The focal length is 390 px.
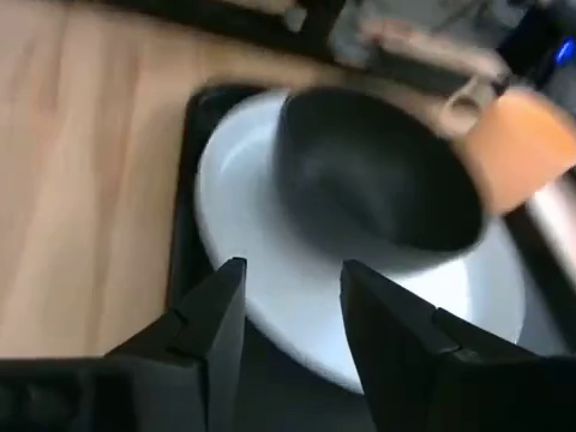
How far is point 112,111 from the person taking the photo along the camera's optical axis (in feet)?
0.944

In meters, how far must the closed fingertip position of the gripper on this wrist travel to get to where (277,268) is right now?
0.147

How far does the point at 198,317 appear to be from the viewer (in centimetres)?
7.1

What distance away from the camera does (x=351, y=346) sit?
0.099m

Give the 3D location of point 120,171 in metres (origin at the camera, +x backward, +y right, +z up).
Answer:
(-0.261, -0.115, 0.031)

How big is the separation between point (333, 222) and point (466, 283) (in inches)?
5.87

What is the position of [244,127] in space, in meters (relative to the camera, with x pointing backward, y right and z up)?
(-0.292, -0.033, 0.066)

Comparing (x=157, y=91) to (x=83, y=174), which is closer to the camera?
(x=83, y=174)

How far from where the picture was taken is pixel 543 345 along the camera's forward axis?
322mm

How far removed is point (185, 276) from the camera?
22.4cm

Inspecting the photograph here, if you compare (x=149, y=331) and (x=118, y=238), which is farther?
(x=118, y=238)

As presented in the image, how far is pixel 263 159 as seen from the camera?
30.3 cm

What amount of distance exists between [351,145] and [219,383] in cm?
23.5

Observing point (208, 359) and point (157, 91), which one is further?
point (157, 91)

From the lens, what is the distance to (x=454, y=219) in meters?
0.248

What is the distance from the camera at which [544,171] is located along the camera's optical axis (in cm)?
32.5

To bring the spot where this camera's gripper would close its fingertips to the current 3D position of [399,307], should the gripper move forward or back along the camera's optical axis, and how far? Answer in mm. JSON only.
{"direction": "back", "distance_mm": 32}

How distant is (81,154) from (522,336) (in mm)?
359

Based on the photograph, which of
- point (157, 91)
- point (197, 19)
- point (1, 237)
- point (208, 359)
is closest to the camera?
point (208, 359)

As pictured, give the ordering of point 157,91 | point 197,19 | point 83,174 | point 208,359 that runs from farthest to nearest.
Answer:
point 197,19 → point 157,91 → point 83,174 → point 208,359

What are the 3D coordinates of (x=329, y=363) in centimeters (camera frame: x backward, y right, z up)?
(-22.4, 2.3, -8.4)

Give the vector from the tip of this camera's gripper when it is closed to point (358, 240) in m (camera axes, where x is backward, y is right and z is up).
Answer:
(-0.100, 0.032, 0.005)

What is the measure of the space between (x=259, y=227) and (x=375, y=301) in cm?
18.7

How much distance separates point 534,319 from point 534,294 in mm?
27

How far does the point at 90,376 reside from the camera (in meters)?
0.034

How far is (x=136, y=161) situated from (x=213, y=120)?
0.075 meters

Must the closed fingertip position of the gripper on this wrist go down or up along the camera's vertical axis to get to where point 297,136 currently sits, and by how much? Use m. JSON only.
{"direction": "up", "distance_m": 0.072}
